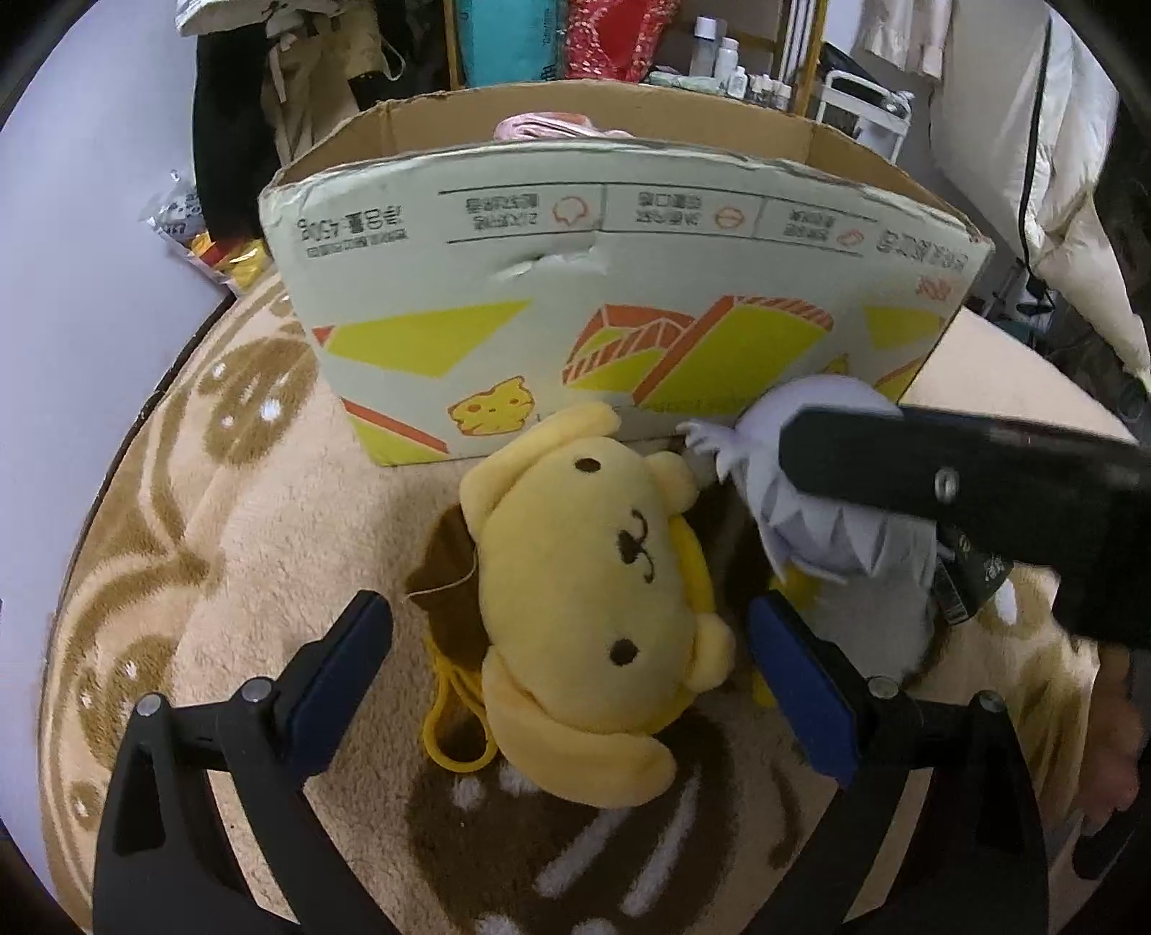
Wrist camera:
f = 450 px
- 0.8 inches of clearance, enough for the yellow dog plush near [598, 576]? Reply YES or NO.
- NO
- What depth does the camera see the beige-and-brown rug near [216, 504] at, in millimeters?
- 159 millimeters
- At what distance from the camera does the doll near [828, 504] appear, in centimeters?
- 8.3 centimeters
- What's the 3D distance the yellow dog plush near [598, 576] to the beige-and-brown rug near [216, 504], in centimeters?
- 18.2 centimeters
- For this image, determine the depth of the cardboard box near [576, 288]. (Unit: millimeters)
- 106 millimeters
